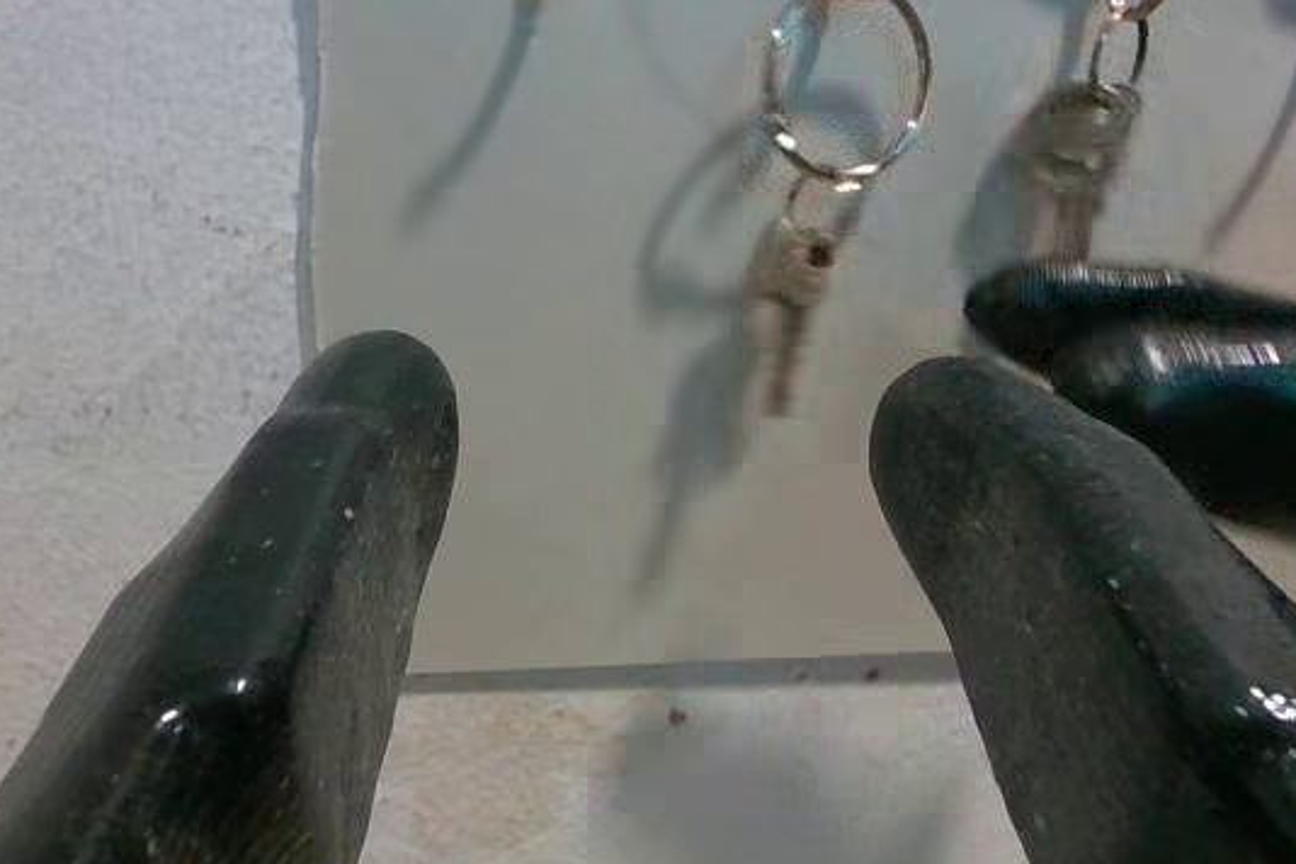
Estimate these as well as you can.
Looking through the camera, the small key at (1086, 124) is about 235mm away.
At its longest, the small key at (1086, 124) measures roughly 36mm.
